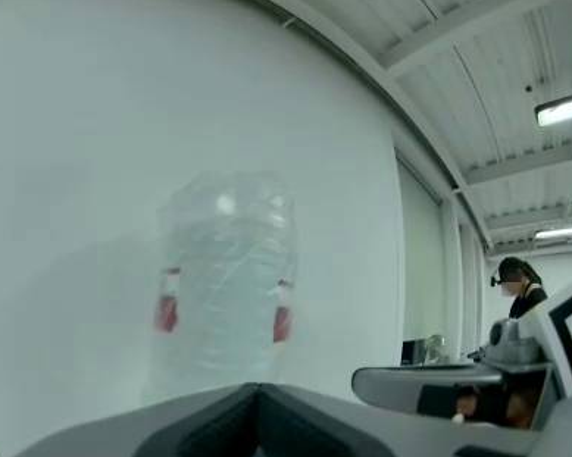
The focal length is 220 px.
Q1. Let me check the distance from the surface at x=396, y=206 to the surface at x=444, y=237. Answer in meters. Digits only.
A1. 1.95

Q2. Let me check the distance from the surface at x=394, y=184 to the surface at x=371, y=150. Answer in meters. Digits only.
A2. 0.28

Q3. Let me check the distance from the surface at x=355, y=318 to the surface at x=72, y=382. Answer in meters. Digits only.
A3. 0.94

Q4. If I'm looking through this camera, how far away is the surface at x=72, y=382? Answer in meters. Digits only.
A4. 0.26

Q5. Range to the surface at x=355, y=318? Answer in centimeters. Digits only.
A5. 84

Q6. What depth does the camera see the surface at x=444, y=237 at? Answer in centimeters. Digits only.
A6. 266

